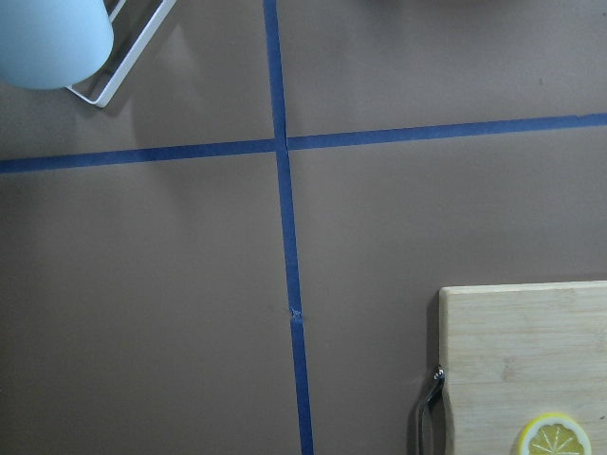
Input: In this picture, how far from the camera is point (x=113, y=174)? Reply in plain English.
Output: Somewhere near 343 mm.
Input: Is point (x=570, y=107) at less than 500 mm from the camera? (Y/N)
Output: Y
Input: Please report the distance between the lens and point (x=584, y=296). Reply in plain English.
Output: I'd estimate 342 mm.
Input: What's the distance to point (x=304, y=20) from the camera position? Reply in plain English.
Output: About 339 mm.
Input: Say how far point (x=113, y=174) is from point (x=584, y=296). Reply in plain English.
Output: Estimated: 378 mm.
